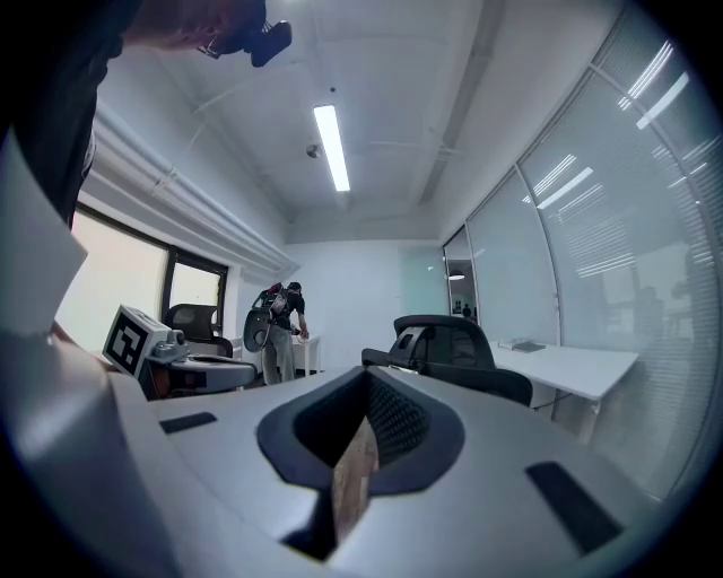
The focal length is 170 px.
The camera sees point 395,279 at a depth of 290 cm.
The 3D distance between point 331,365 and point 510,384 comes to 280 cm.
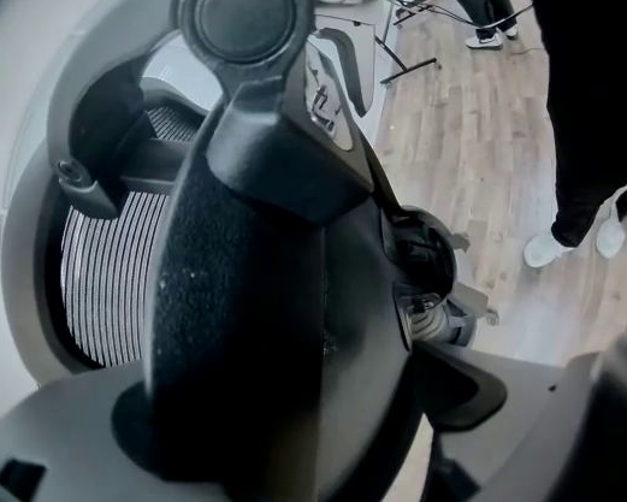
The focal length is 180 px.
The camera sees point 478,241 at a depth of 70 cm.
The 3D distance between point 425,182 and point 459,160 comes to 24 cm.
